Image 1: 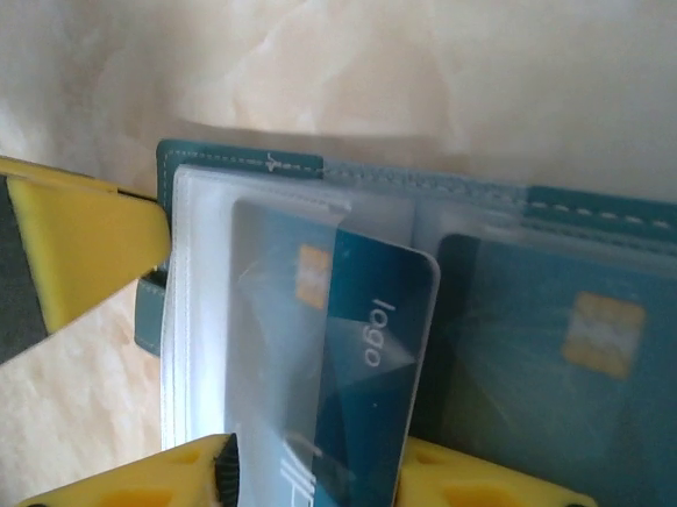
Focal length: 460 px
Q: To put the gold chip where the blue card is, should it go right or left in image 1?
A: left
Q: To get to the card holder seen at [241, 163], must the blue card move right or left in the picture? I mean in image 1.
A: left
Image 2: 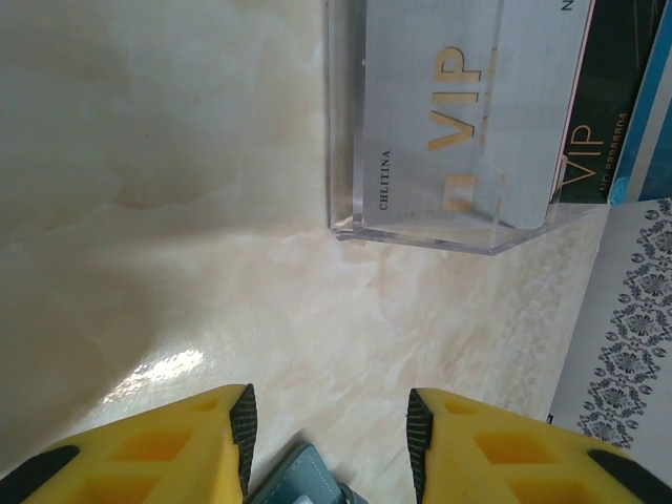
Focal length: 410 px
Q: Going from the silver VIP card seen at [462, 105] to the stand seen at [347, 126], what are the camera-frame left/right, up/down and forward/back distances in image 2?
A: left 1.2 inches, down 0.1 inches and forward 0.5 inches
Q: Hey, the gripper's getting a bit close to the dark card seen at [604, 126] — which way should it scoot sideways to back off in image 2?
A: left
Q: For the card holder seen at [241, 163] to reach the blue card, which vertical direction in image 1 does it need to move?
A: down
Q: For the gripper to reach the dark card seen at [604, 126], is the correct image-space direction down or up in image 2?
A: up
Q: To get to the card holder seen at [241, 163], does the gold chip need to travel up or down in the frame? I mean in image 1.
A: up
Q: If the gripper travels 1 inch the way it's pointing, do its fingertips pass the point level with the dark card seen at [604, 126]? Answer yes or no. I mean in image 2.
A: no
